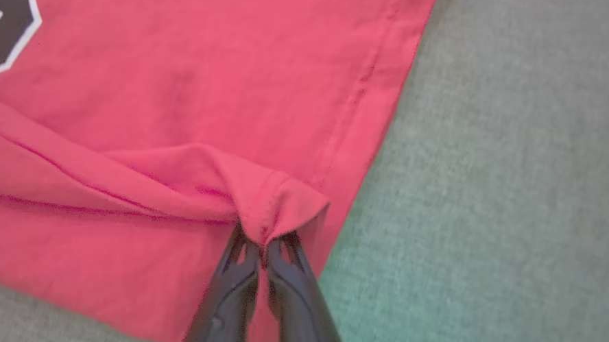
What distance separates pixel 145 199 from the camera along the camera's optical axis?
0.105 m

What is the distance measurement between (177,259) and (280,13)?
10.1cm

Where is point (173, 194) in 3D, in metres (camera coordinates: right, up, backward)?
(-0.043, -0.008, -0.107)

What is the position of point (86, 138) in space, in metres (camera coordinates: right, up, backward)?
(-0.079, 0.012, -0.114)

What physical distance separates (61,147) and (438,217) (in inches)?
5.37

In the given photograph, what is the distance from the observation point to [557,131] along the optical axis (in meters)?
0.145

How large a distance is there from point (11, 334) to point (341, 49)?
15.8 cm

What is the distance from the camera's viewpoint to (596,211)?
0.457 feet

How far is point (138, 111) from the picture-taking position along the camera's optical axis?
117 millimetres

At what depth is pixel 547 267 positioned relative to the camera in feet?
0.429

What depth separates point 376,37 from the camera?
0.135m

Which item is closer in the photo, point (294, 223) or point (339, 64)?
point (294, 223)

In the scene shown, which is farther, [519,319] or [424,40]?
[424,40]

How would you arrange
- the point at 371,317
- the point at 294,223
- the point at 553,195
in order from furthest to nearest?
the point at 553,195, the point at 371,317, the point at 294,223

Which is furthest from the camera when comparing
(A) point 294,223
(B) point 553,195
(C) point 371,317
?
(B) point 553,195

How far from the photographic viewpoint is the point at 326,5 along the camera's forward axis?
0.138m

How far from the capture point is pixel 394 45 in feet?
0.442

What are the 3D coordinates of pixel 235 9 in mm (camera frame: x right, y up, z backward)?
(-27, 63, -133)

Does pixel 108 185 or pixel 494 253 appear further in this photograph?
pixel 494 253

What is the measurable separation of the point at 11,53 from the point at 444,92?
168mm

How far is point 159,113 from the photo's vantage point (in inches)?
4.61

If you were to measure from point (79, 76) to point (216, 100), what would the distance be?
53 mm

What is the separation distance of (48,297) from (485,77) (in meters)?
0.183
